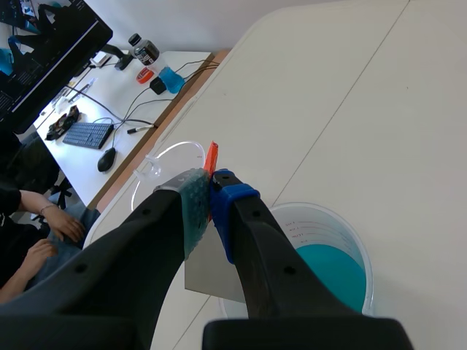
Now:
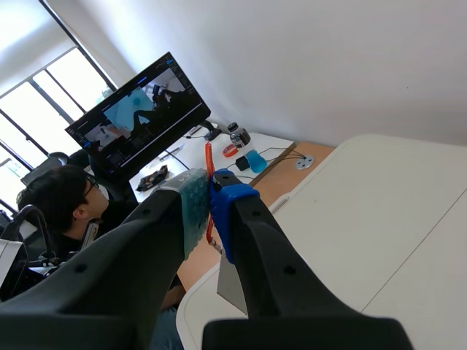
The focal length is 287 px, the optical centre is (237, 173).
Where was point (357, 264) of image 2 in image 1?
[270, 150]
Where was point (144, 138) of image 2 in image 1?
[33, 72]
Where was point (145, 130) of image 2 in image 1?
[32, 62]
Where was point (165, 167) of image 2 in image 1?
[74, 108]
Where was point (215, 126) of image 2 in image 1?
[126, 52]
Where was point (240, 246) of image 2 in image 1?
on the gripper
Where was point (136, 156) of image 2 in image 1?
[30, 96]
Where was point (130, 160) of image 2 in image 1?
[22, 103]
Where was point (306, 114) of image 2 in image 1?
[217, 12]
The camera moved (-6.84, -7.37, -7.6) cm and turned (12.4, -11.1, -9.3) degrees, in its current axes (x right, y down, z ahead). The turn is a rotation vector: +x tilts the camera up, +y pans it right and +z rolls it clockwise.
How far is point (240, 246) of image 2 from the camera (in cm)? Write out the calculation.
Match in image 1: it moves with the camera, so can't triangulate
Estimated depth ≈ 9.5 cm
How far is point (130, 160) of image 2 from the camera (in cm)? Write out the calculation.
Match in image 1: (22, 103)
Lens distortion: too large to triangulate
Estimated depth ≈ 145.4 cm
